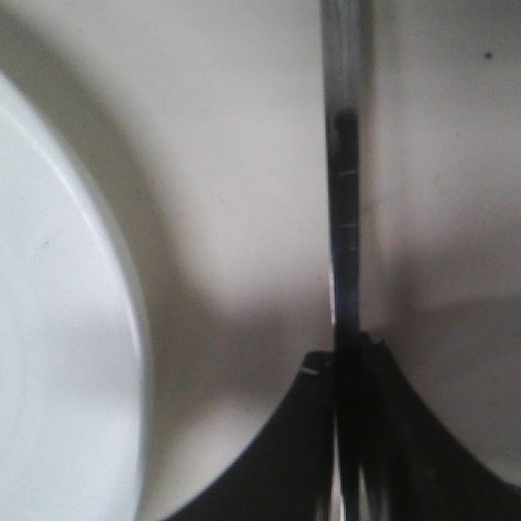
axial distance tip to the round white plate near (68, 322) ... 1.2 centimetres.
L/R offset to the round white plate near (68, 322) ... 6.5 centimetres to the left.
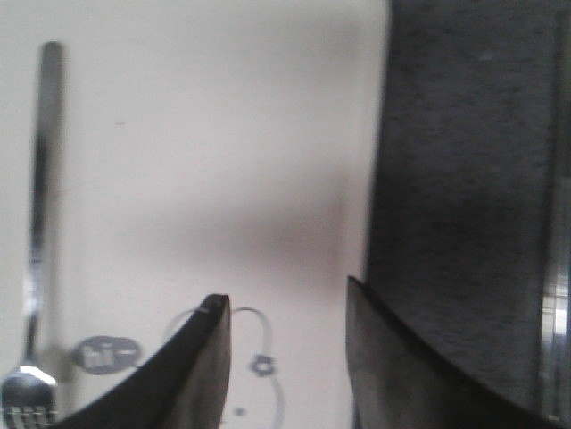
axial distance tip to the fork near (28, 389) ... 4.9 centimetres.
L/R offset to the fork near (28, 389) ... 11.0 centimetres to the left.
